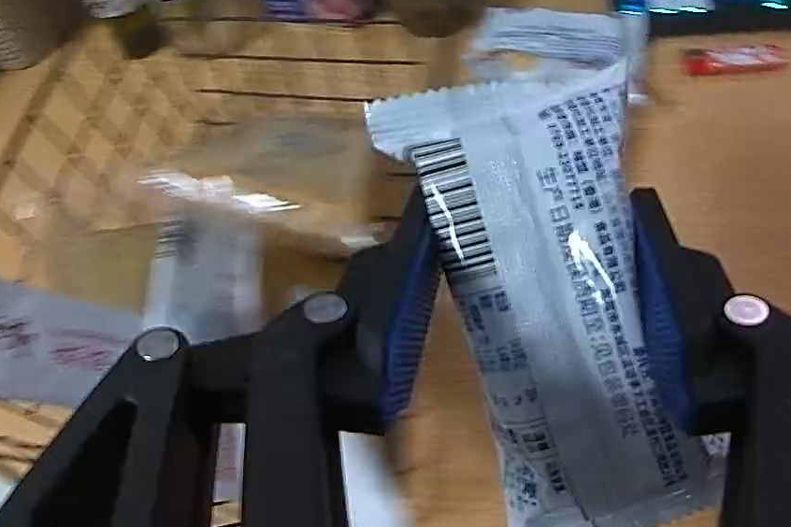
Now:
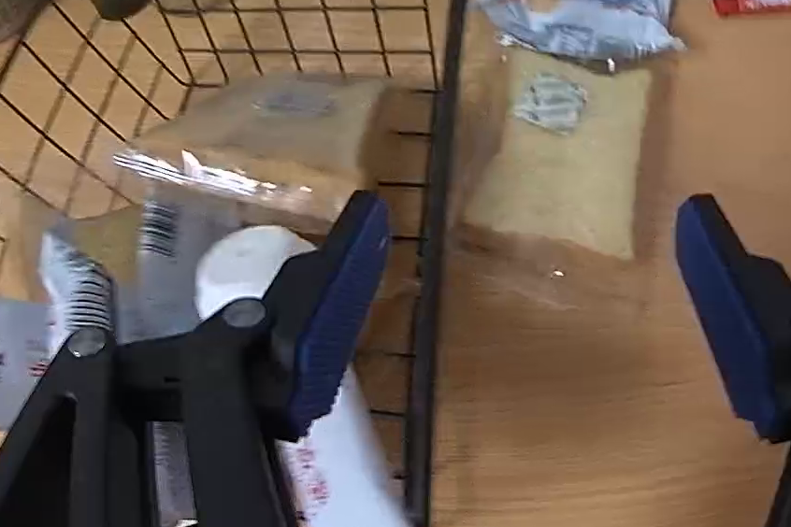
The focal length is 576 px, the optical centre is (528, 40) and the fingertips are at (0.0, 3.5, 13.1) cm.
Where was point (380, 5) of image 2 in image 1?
[378, 59]
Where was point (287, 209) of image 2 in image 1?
[296, 230]
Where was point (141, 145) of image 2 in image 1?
[160, 170]
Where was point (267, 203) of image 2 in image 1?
[280, 224]
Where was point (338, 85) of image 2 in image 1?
[337, 129]
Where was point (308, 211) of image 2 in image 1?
[317, 232]
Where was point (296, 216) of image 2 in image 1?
[304, 236]
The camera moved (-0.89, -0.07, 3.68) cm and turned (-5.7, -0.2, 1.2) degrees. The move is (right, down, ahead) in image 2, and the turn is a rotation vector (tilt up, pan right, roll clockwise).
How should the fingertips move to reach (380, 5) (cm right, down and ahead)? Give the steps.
Match in image 1: (378, 59)
Lens distortion: small
With the camera's turn undone = (378, 59) rotated by (5.7, 0.2, -1.2) degrees = (380, 5)
Disparity in x = 380 - 380 = 0 px, too small to triangulate
Depth ~ 35.8 cm
Right of the camera ~ -9.5 cm
Down from the camera ~ -2.3 cm
From the fingertips = (right, down, depth) - fingertips = (-9.5, -2.3, 35.8) - (0.0, 3.5, 13.1) = (-9.5, -5.8, 22.7) cm
Between the fingers? no
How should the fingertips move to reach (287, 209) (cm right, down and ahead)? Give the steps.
Match in image 1: (296, 230)
Lens distortion: too large to triangulate
Depth ~ 17.2 cm
Right of the camera ~ -8.0 cm
Down from the camera ~ 5.6 cm
From the fingertips = (right, down, depth) - fingertips = (-8.0, 5.6, 17.2) - (0.0, 3.5, 13.1) = (-8.0, 2.1, 4.1) cm
Between the fingers? no
